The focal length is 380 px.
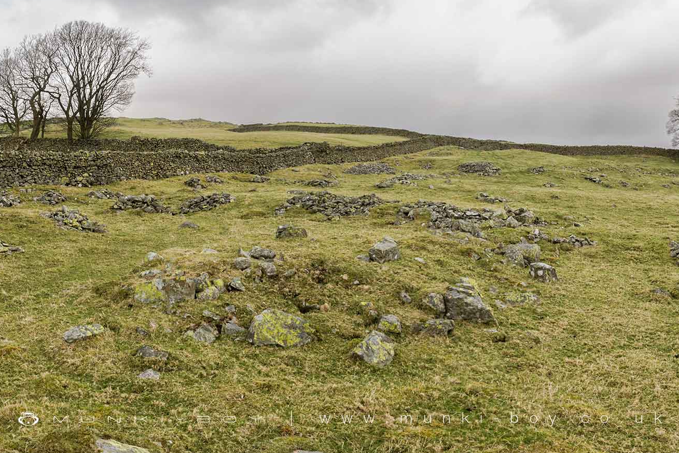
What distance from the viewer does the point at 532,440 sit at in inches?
257

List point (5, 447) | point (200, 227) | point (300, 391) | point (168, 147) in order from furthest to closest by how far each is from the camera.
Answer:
point (168, 147), point (200, 227), point (300, 391), point (5, 447)

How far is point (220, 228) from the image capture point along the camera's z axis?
2150 centimetres

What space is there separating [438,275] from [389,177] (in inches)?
1279

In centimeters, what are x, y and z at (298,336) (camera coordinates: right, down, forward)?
(-109, 293, 998)

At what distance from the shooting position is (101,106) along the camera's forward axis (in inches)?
1954

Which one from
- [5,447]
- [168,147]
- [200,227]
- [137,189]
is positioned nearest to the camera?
[5,447]

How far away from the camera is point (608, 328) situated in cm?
1136

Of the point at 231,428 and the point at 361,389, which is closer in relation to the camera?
the point at 231,428

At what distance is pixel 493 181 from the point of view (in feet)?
147

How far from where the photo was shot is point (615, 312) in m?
12.5

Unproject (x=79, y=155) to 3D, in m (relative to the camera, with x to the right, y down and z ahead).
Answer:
(-21.70, -5.88, 31.30)

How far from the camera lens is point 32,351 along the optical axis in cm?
837

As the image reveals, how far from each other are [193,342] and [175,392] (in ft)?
6.23

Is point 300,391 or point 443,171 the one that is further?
point 443,171

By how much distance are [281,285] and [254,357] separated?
11.1 ft

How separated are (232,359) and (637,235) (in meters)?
22.5

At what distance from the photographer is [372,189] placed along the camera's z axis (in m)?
37.0

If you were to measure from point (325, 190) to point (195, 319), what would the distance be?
23.8 m

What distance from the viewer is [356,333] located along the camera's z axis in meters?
10.4

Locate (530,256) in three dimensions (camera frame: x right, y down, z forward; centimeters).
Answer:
(862, 133, 1690)

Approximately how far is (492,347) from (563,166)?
53.4 metres
